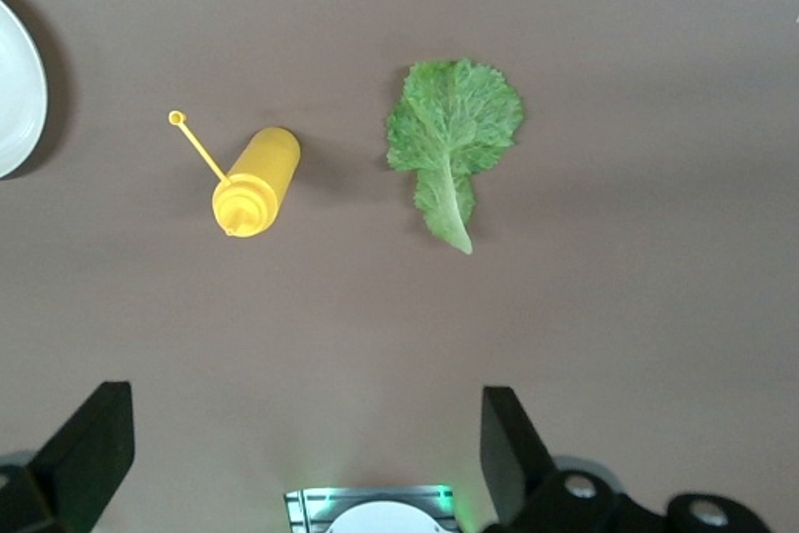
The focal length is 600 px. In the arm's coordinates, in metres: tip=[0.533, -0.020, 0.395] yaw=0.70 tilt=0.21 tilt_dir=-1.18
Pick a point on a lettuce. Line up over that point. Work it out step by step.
Lettuce: at (454, 128)
Going straight down, the gripper lands at: (362, 113)
Offset right in the image ≈ 0.081 m
Offset up in the image ≈ -0.008 m
Image right, in the arm's axes = (cos(yaw), sin(yaw)) = (cos(0.70), sin(0.70)) = (0.765, 0.644)
Image up, in the arm's axes = (-sin(yaw), cos(yaw)) = (-0.644, 0.765)
Move = offset right * image right + offset up * image up = 0.081 * (0.765, 0.644) + (-0.008) * (-0.644, 0.765) = (0.067, 0.046) m
Target = tip + move = (0.533, -0.020) + (0.067, 0.046) = (0.600, 0.026) m
Distance to move = sqrt(0.067^2 + 0.046^2) = 0.081 m
Already lined up (within 0.02 m)? 0.081 >= 0.02, so no
